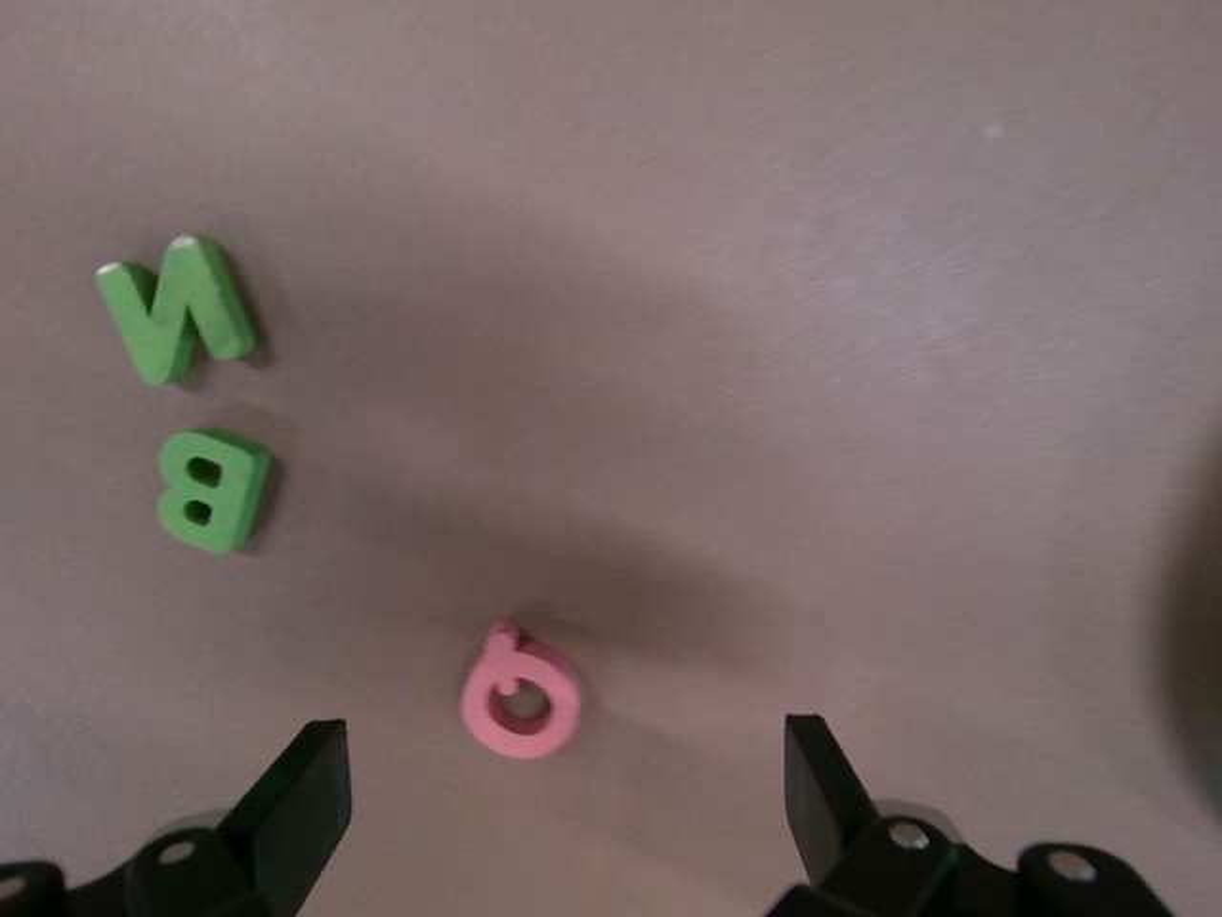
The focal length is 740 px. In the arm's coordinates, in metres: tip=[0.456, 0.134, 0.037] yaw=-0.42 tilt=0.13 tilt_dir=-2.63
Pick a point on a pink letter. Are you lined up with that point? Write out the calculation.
Pink letter: pixel (518, 696)
Going straight down, the gripper lands at: (586, 643)
Offset right in the image ≈ -0.019 m
Offset up in the image ≈ -0.016 m
Image right, in the arm's axes = (cos(yaw), sin(yaw)) = (cos(-0.42), sin(-0.42)) = (0.913, -0.408)
Image up, in the arm's axes = (-sin(yaw), cos(yaw)) = (0.408, 0.913)
Move = offset right · image right + offset up · image up = -0.019 · (0.913, -0.408) + (-0.016) · (0.408, 0.913) = (-0.024, -0.007) m
New position = tip + move = (0.456, 0.134) + (-0.024, -0.007) = (0.432, 0.127) m
Length of the move = √((-0.024)² + (-0.007)²) = 0.025 m
Lined up (within 0.02 m)? 0.025 ≥ 0.02, so no
